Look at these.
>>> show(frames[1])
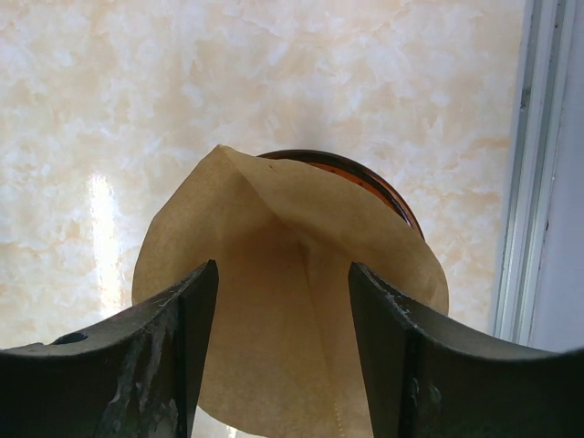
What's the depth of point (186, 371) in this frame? As far as I can tell, point (186, 371) is 0.104 m from the camera.
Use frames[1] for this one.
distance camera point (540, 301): The depth of point (540, 301) is 0.358 m.
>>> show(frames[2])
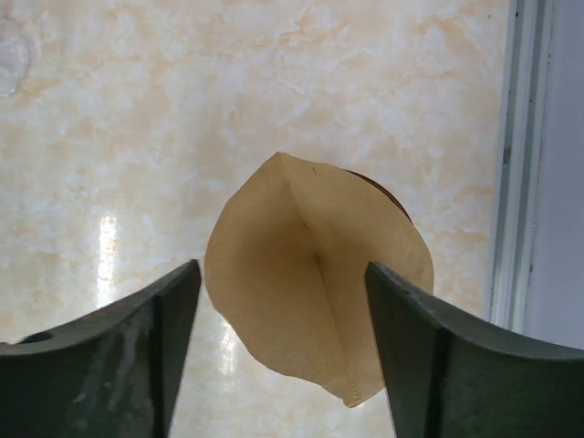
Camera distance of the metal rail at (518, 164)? The z-distance from the camera to the metal rail at (518, 164) is 0.396 m.
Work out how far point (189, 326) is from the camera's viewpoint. From where the picture was taken, point (189, 326) is about 0.133 m away.
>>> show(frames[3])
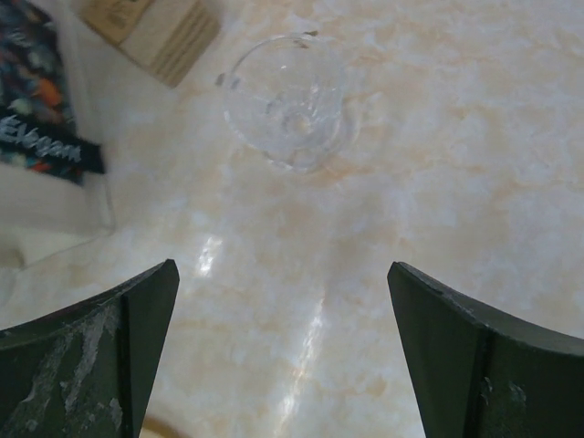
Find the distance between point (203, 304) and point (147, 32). Point (203, 304) and point (147, 32) are 0.296 m apart.
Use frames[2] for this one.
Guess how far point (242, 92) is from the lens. From where the picture was taken, point (242, 92) is about 0.402 m away.
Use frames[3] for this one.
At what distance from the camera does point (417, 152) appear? The z-distance from the camera to point (417, 152) is 0.343 m.
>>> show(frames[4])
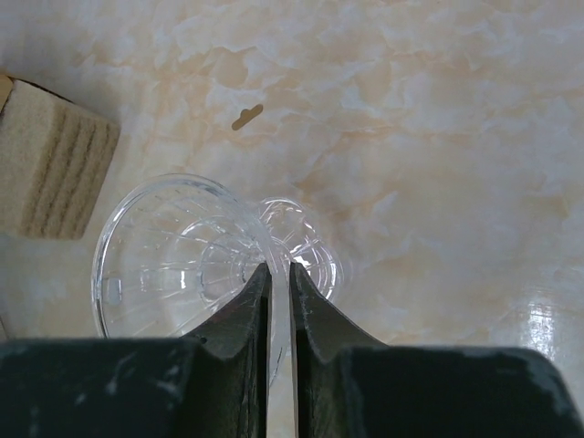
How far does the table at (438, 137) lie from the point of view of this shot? Measured from the camera, the table at (438, 137) is 0.198 m away.
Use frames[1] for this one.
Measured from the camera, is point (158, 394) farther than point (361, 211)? no
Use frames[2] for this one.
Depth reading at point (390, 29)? Along the camera's viewing axis, point (390, 29) is 0.390 m out.
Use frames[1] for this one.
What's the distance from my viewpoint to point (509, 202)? The z-distance from the camera to point (509, 202) is 0.343 m.
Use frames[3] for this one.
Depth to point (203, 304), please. From where the picture was taken, point (203, 304) is about 0.373 m away.
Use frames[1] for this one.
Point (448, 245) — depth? Point (448, 245) is at a depth of 0.349 m.
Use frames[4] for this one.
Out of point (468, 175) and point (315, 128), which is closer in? Looking at point (468, 175) and point (315, 128), the camera sits closer to point (468, 175).
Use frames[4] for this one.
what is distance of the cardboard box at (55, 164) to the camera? The depth of the cardboard box at (55, 164) is 0.238 m.
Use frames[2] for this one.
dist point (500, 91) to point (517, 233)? The distance separating point (500, 91) and point (517, 233) is roughly 0.158 m.
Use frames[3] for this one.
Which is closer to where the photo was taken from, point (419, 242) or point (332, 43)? Of point (419, 242) and point (332, 43), the lower depth value goes to point (419, 242).
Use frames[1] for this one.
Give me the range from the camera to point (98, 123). In camera coordinates, point (98, 123) has a depth of 0.346 m.
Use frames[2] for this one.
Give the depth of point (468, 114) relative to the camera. The photo places point (468, 114) at a depth of 0.388 m.
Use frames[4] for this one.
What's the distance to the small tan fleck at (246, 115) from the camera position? The distance between the lens and the small tan fleck at (246, 115) is 0.237 m.
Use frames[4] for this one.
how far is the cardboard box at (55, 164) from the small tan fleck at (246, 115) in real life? Going straight from the small tan fleck at (246, 115) to the cardboard box at (55, 164) covers 0.133 m.
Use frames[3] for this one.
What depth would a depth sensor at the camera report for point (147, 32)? The photo places point (147, 32) at a depth of 0.380 m.
